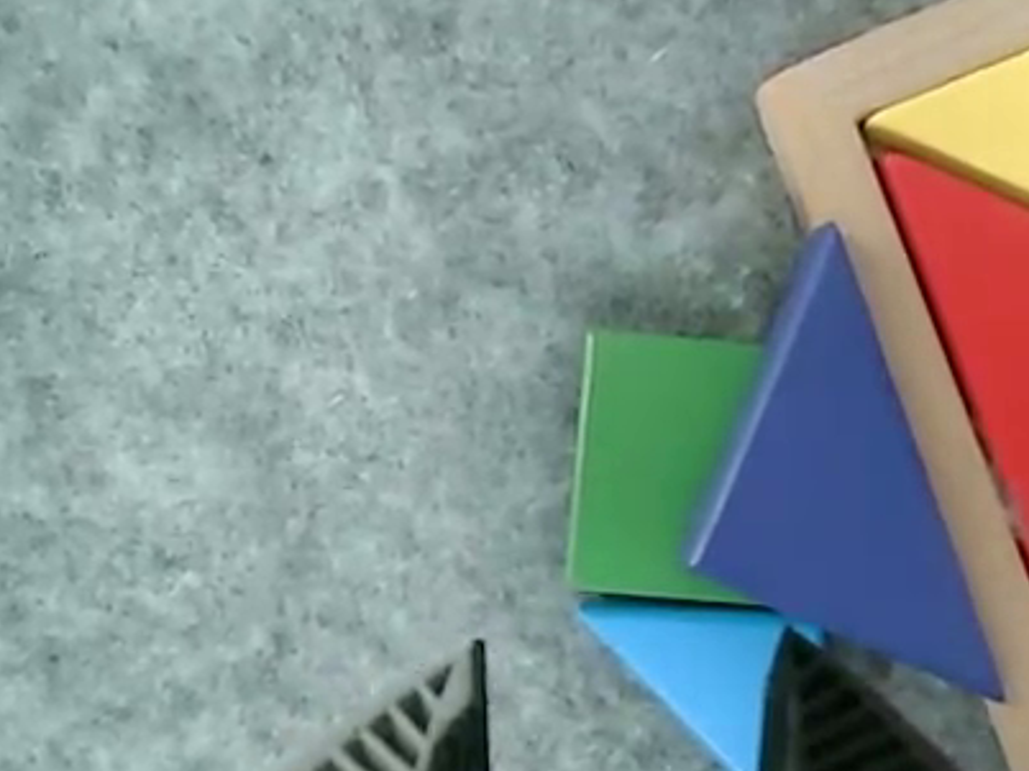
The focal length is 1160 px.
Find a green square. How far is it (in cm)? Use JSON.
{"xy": [661, 403], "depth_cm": 15.3}
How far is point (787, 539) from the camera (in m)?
0.146
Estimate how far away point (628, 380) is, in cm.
15.3
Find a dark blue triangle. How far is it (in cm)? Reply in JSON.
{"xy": [820, 521], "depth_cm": 14.6}
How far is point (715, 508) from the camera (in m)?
0.146
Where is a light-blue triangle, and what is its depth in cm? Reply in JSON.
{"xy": [702, 659], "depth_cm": 15.5}
